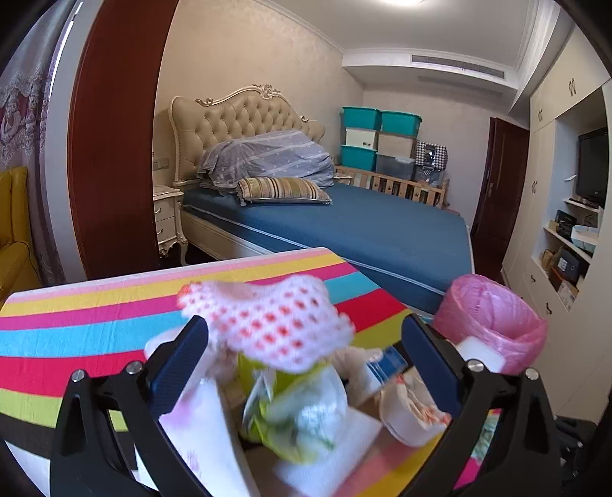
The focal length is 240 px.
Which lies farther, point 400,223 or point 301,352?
point 400,223

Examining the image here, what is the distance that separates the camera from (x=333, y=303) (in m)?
0.351

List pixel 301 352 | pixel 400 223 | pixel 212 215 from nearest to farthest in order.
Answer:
pixel 301 352 → pixel 400 223 → pixel 212 215

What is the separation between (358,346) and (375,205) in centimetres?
148.0

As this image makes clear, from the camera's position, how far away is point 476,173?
2796 millimetres

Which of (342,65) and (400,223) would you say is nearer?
(400,223)

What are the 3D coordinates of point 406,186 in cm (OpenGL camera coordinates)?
(134.5, 87.6, -286.2)

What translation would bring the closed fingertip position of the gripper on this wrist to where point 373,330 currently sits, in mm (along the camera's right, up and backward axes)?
(93, -72, -171)

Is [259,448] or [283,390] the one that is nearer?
[283,390]

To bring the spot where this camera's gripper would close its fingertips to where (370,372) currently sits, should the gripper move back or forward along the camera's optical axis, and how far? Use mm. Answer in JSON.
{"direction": "forward", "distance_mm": 25}

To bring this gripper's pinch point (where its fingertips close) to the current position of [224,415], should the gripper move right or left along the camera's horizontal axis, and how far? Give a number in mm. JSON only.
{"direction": "left", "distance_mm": 45}

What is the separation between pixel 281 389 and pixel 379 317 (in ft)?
0.797

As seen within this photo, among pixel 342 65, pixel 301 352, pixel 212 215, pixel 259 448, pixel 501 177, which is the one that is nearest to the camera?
pixel 301 352

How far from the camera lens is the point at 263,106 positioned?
76.66 inches

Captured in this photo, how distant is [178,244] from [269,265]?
55.28 inches

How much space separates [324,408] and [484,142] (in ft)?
13.291

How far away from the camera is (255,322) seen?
0.364 ft

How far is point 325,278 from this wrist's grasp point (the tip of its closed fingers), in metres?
0.287

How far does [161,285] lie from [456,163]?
13.035 ft

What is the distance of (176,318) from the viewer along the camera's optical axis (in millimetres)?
275

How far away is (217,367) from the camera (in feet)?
0.411

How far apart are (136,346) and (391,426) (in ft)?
0.938

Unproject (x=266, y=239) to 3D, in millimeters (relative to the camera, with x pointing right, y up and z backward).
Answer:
(-199, 66, -1184)

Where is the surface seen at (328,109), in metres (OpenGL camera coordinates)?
(0.324, 2.002, -2.887)

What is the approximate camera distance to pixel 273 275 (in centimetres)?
40.5

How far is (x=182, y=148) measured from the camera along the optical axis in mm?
1517

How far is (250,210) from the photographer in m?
1.242
